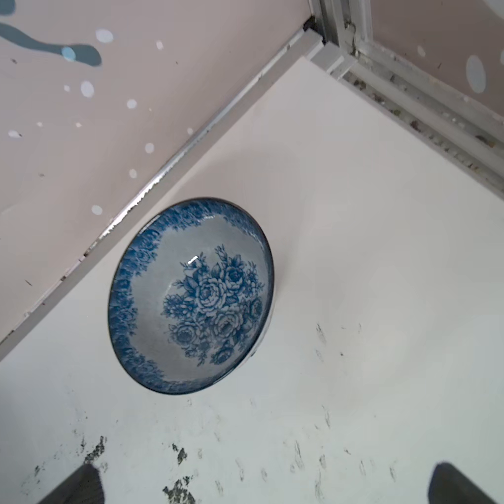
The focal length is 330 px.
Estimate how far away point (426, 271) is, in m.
0.21
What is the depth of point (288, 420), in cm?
22.0
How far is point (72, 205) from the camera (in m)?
0.32
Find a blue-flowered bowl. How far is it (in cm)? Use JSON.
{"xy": [194, 277], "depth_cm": 26.0}
